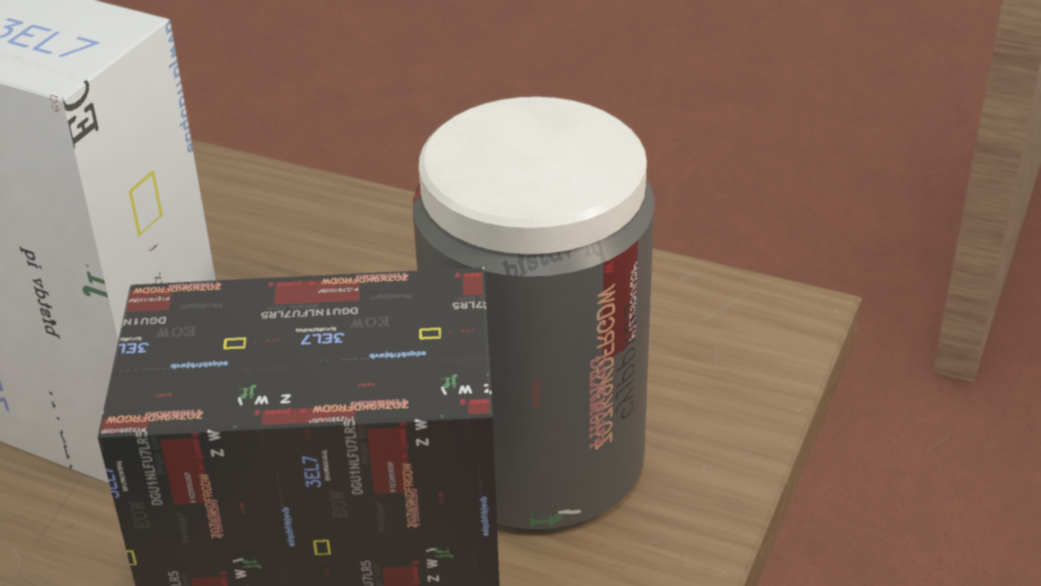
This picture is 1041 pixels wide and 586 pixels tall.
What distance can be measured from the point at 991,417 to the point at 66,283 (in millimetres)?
1178

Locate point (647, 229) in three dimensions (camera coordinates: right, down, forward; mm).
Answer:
(45, -23, 572)

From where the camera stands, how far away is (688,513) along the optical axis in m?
0.643

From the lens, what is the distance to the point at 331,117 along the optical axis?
2.026 m

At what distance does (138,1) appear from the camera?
226.9cm

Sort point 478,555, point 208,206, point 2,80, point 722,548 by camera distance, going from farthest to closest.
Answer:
point 208,206
point 722,548
point 2,80
point 478,555

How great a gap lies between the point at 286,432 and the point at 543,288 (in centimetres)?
14.7

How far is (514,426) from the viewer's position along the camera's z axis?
596 millimetres

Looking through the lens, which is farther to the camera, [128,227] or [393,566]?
[128,227]

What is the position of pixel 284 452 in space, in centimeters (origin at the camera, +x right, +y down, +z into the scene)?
(-6.4, 4.3, 43.6)

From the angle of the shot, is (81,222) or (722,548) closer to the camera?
(81,222)

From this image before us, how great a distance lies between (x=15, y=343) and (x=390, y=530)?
242 mm

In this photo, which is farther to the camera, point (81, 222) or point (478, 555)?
point (81, 222)

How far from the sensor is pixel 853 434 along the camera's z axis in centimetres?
156.9

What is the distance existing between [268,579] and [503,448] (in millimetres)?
155

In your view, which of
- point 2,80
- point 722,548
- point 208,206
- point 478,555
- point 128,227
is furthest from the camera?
point 208,206

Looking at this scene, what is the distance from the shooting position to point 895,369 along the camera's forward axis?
64.59 inches

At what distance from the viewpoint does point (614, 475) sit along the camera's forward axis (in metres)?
0.628

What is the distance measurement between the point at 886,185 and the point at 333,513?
5.009 ft

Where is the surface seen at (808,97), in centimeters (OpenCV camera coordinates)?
(36.3, -24.6, 204.0)

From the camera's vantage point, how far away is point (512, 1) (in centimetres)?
224.7

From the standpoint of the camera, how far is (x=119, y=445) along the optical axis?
431mm

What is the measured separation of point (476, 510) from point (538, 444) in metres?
0.148
